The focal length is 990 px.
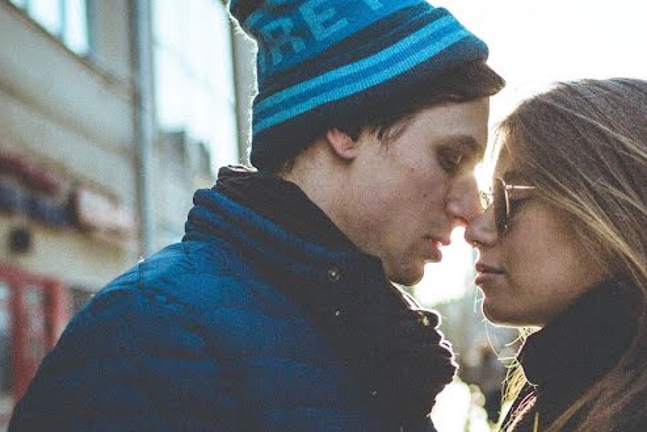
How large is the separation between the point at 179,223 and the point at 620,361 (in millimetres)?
16812

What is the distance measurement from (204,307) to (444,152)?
2.15 feet

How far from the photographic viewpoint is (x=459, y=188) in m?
2.02

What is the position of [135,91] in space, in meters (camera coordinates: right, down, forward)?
(-2.73, -1.82, 14.89)

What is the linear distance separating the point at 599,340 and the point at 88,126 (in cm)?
1176

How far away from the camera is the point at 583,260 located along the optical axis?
213 cm

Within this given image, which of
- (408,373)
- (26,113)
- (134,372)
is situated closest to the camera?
(134,372)

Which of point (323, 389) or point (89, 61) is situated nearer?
point (323, 389)

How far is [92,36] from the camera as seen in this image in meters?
14.1

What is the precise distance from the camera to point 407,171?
6.24ft

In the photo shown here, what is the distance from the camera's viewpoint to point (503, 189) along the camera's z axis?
2266 millimetres

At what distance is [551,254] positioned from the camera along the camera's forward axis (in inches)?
85.8

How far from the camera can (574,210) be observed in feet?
6.74

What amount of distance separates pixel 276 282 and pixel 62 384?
1.29 feet

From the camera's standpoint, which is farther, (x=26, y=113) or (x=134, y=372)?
(x=26, y=113)

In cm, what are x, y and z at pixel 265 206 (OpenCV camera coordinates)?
(-10, -2, 178)

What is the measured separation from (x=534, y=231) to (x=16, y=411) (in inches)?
47.6

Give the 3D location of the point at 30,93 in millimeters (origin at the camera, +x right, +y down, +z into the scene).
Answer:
(-3215, -1346, 11360)

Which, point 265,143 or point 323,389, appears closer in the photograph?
point 323,389

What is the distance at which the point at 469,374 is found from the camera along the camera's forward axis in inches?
850

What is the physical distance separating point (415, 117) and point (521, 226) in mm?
477

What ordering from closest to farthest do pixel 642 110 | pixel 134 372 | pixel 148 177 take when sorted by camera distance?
pixel 134 372, pixel 642 110, pixel 148 177

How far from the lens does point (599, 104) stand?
213 centimetres
